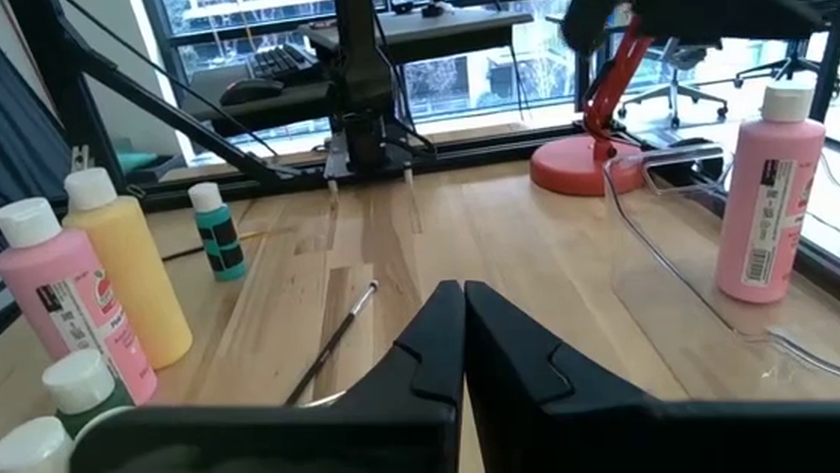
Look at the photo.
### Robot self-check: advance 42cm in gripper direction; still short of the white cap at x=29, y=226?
No

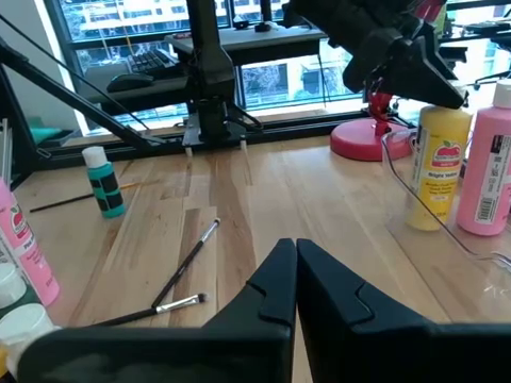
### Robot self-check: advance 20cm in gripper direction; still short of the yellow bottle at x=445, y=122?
Yes

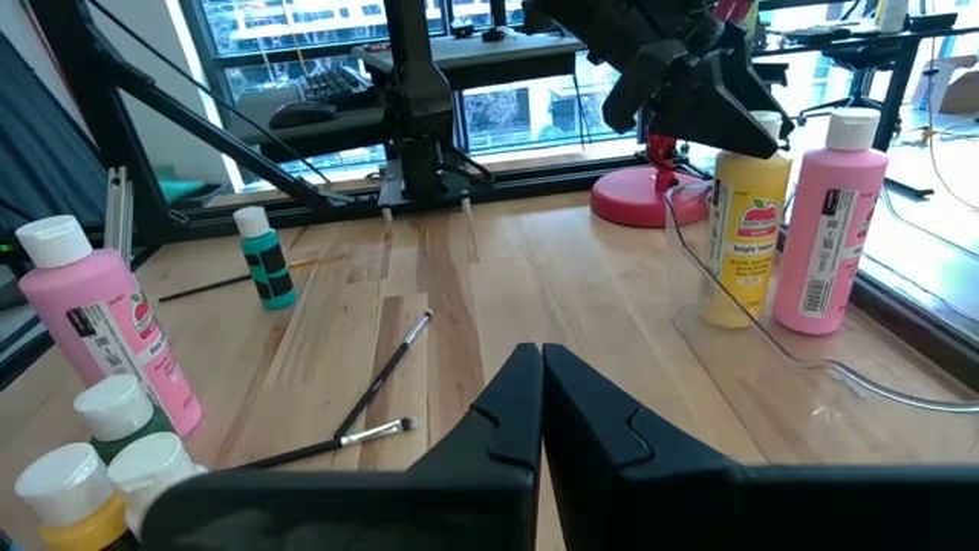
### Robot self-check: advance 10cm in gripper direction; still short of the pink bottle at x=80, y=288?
Yes

